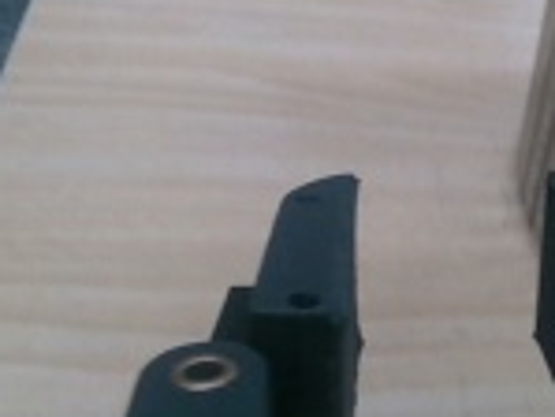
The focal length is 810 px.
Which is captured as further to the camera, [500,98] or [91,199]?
[500,98]

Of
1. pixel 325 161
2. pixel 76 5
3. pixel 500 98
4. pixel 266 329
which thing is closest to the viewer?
pixel 266 329

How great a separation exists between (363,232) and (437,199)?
1.12 inches

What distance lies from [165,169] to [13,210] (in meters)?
0.046

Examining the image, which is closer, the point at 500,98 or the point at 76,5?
the point at 500,98

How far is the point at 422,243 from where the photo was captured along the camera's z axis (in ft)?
0.781

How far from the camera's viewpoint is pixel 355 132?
27.1 centimetres

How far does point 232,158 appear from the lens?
0.860 feet

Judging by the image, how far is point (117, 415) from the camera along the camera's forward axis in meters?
0.201

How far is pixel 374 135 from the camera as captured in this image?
270 millimetres

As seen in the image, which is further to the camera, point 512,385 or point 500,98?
point 500,98

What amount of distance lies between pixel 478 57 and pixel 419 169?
69mm

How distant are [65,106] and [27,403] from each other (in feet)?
0.364

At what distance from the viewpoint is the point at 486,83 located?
0.955 ft

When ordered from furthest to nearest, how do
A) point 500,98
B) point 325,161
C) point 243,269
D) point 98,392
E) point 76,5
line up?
point 76,5 → point 500,98 → point 325,161 → point 243,269 → point 98,392

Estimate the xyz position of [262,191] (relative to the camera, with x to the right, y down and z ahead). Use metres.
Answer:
(-0.004, -0.005, 0.252)

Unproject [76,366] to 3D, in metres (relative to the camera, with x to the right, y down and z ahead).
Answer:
(-0.050, 0.040, 0.210)

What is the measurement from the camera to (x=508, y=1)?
0.329 metres

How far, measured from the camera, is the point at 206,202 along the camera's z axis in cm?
24.9

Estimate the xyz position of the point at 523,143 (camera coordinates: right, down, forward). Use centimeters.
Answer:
(7.8, -2.1, 24.8)

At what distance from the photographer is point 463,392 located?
0.206 m

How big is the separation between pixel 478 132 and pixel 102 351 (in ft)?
0.469

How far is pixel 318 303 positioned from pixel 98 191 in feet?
0.603
